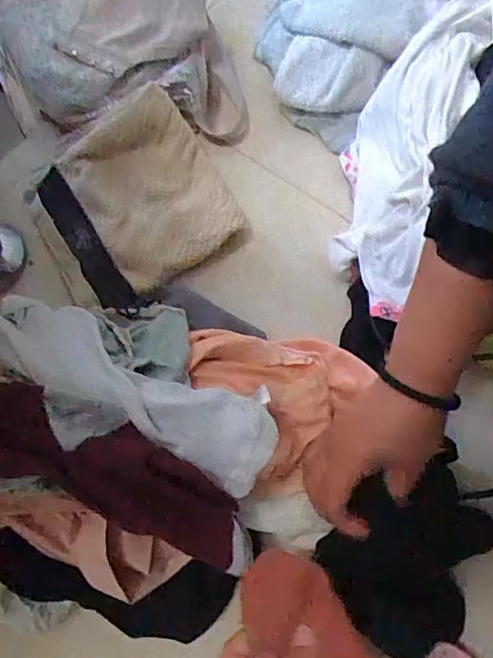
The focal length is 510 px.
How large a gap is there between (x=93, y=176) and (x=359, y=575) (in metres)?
0.388

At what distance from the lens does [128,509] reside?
0.279 meters

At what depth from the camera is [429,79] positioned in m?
0.419

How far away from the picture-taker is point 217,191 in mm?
470

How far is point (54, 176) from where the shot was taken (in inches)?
18.47

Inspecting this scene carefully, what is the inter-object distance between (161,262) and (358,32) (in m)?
0.287

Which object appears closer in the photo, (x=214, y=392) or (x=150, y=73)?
(x=214, y=392)

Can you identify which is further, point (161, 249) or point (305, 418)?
point (161, 249)

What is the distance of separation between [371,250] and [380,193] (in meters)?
0.051

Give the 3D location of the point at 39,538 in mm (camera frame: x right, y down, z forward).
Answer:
(-128, 129, 318)

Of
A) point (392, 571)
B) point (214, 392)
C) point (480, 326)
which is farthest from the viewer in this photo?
point (392, 571)

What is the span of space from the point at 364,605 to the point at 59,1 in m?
0.553

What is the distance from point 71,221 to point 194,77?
177 mm

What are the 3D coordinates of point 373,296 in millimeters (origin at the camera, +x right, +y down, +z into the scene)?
(105, -27, 427)

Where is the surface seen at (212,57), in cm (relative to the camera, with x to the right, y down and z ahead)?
(-3.2, -26.0, 49.4)

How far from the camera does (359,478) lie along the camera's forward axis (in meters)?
0.329

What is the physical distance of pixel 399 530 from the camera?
1.206ft

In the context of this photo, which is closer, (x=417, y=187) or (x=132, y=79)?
(x=417, y=187)

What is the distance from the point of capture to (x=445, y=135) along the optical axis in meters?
0.404

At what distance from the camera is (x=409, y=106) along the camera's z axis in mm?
425

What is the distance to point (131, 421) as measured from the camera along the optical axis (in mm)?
304

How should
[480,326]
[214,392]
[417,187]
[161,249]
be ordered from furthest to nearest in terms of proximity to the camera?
[161,249]
[417,187]
[214,392]
[480,326]

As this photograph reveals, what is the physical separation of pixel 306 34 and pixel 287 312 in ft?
0.897
